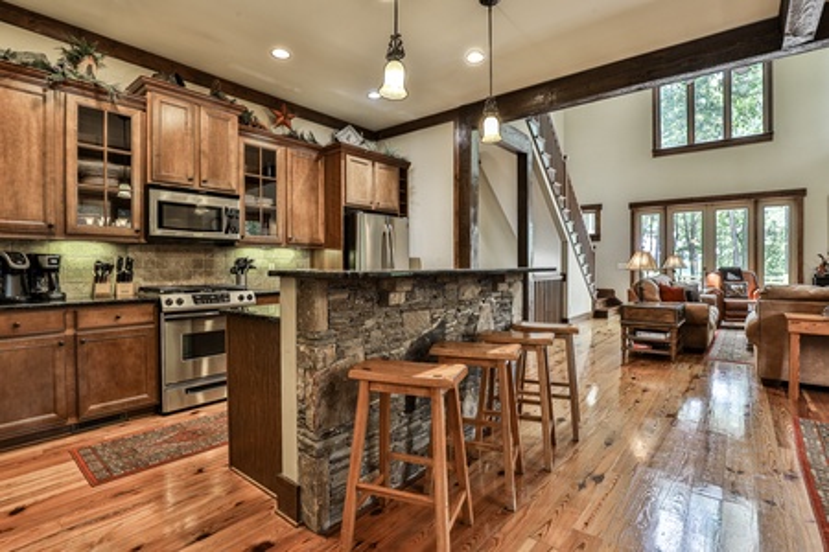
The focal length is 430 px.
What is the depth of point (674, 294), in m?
5.801
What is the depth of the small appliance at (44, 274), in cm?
295.1
